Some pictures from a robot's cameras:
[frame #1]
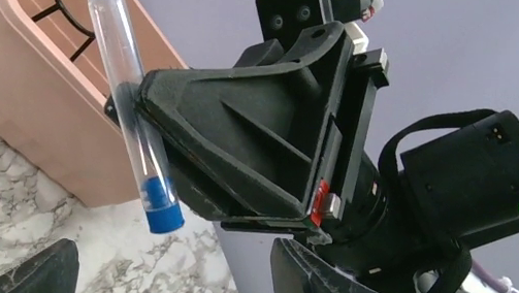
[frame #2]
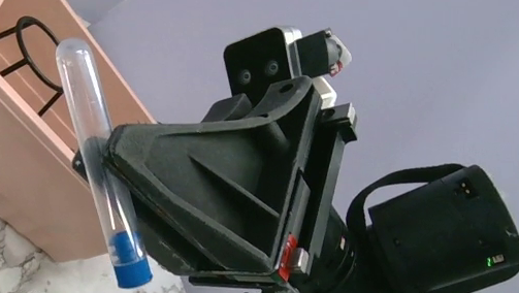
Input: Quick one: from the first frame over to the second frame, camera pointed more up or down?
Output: up
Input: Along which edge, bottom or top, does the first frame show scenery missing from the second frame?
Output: bottom
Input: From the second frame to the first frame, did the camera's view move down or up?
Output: down
